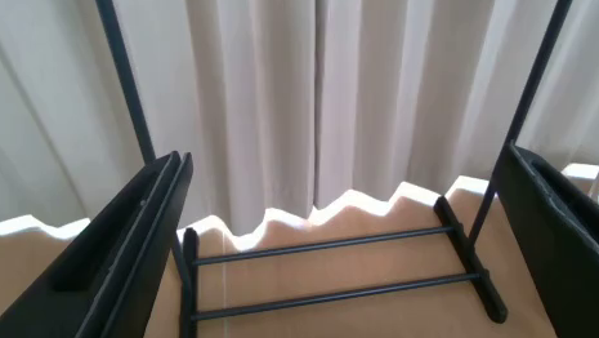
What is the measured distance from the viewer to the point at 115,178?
1149 millimetres

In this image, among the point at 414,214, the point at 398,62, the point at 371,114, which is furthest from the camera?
the point at 414,214

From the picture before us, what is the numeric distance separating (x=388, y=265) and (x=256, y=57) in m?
0.65

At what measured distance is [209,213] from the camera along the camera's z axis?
1269 mm

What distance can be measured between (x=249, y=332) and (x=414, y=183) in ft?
2.24

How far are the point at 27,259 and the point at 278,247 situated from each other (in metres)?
0.73

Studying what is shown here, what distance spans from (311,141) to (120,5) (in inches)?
20.48

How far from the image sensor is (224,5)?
0.86 meters

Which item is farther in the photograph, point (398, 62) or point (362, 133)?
point (362, 133)

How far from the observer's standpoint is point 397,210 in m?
1.31

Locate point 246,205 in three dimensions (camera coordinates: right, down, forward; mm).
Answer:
(-149, 105, 1212)

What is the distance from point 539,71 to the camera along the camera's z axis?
0.80 metres

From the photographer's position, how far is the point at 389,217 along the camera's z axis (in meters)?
1.30

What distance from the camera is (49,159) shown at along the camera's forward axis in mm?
1062

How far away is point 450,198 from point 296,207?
19.83 inches

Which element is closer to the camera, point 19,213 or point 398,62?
point 398,62

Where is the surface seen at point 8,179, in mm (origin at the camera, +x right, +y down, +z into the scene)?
(-763, 29, 1119)

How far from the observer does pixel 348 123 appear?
1119mm

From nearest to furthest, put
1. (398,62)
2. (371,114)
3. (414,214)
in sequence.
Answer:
(398,62), (371,114), (414,214)

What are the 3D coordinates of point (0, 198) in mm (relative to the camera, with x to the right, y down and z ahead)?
(-821, 80, 1172)

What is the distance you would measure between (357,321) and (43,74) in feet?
2.98

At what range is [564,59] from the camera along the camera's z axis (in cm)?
109.1
